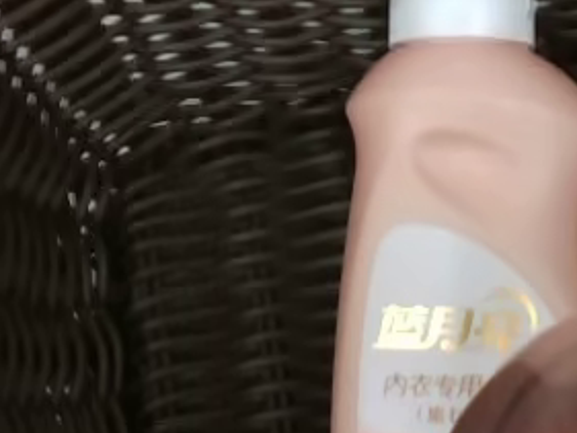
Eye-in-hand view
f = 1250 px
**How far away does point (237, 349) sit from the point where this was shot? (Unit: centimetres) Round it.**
The camera is 29 cm from point (237, 349).

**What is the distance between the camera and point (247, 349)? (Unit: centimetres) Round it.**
29 cm, roughly.

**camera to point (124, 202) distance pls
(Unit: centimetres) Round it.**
It's 31 cm away.

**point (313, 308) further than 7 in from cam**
Yes

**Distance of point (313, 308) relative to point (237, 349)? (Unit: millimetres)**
About 20 mm, straight-line.

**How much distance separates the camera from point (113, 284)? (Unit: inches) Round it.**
Estimated at 12 in.

